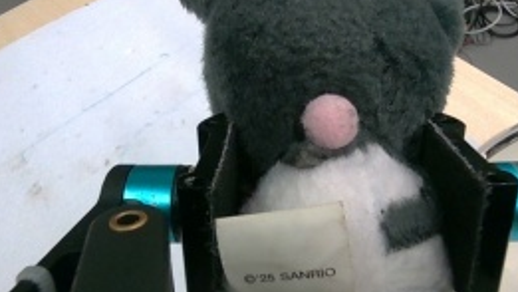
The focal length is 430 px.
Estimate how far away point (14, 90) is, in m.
0.382
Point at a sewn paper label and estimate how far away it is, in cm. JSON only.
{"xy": [286, 255], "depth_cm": 6.9}
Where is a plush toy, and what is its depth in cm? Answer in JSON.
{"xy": [336, 24], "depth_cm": 7.9}
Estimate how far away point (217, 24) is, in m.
0.084
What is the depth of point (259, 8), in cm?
8.0
